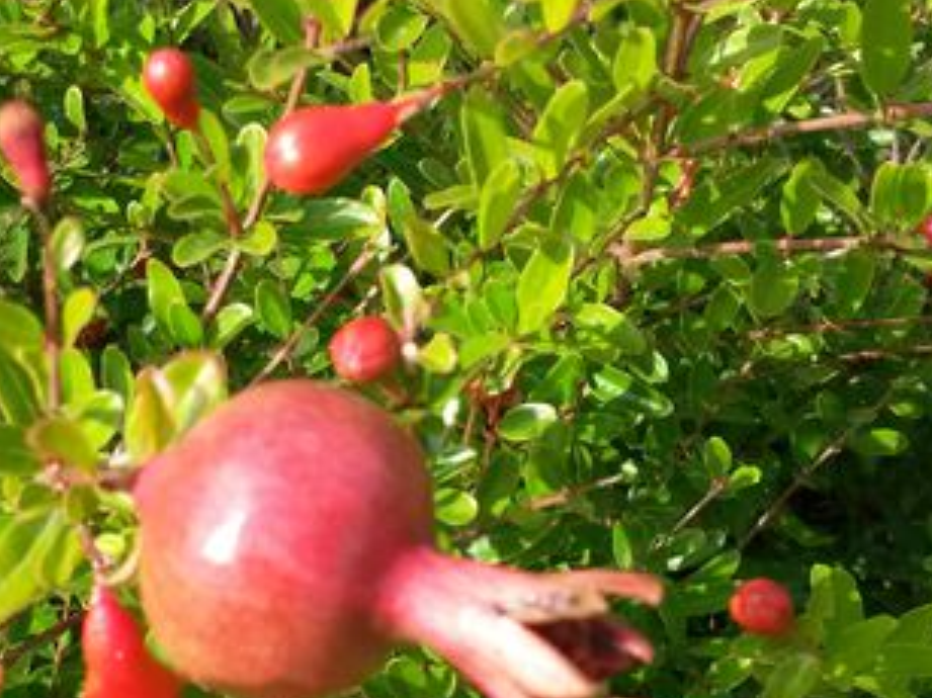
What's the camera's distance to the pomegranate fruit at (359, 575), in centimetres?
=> 24.5 cm.
